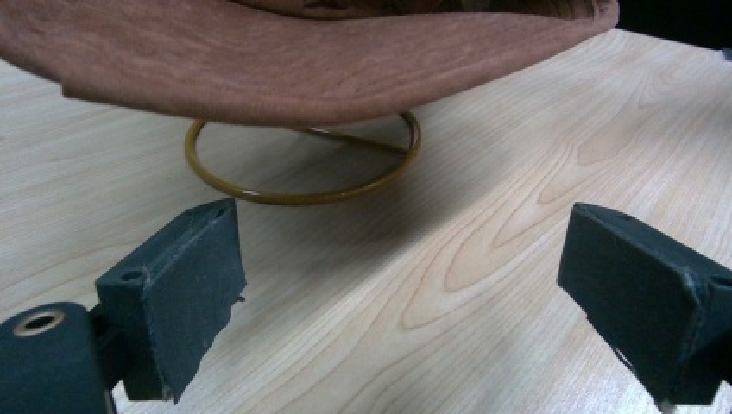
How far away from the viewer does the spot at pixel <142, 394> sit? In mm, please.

Its depth is about 67 millimetres.

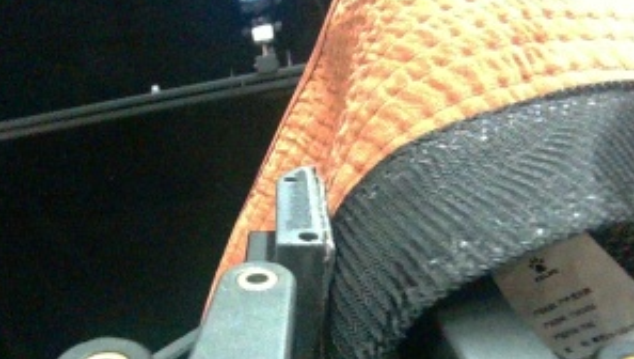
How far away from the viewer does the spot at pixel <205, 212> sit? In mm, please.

Its depth is about 1212 millimetres.

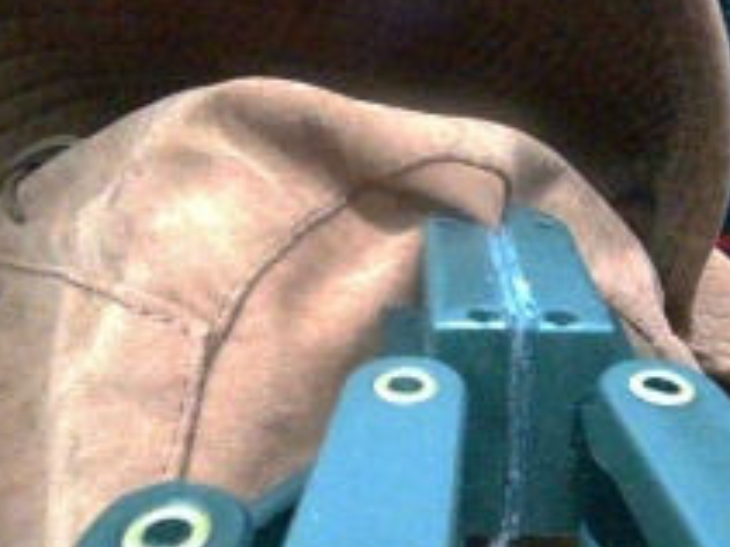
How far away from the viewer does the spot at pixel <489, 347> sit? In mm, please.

Its depth is about 81 millimetres.

